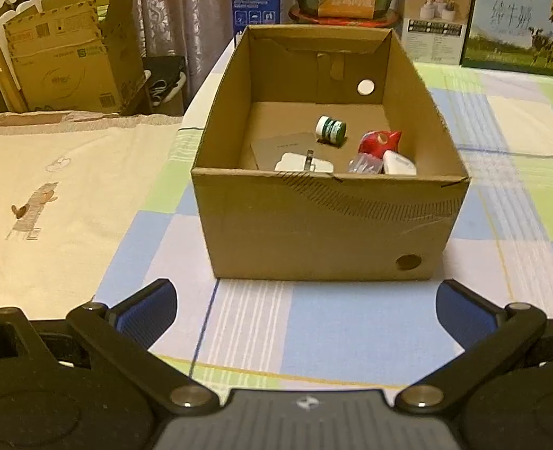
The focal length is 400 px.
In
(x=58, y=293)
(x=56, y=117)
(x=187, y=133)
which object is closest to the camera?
(x=187, y=133)

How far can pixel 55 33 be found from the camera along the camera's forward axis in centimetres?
99.6

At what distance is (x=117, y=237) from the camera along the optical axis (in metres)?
0.777

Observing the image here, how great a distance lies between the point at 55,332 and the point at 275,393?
0.061 metres

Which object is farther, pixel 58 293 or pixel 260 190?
pixel 58 293

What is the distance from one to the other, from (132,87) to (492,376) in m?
1.418

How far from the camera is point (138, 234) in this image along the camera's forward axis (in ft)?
1.378

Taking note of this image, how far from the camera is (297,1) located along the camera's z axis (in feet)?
2.084

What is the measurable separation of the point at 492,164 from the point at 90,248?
2.443 feet

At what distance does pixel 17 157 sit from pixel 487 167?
47.11 inches

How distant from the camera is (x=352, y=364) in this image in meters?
0.311

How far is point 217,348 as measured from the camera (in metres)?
0.325

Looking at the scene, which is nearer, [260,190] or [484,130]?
[260,190]

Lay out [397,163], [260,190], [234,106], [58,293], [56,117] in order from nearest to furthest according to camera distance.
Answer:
[260,190] → [397,163] → [234,106] → [58,293] → [56,117]

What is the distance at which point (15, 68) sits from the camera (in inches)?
42.37

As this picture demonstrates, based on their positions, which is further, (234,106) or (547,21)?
(547,21)

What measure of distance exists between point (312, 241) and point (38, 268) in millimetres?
665

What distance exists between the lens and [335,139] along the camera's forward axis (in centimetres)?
50.0

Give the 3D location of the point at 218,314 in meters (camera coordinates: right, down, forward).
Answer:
(-0.052, 0.081, 0.349)

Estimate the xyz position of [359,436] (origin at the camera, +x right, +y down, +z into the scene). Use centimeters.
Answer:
(1.2, 3.3, 5.3)

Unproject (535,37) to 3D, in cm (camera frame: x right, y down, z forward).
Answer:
(52.0, -36.9, 60.8)

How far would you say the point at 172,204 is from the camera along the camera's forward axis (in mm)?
450

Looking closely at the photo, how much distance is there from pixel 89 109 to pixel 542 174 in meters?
1.285
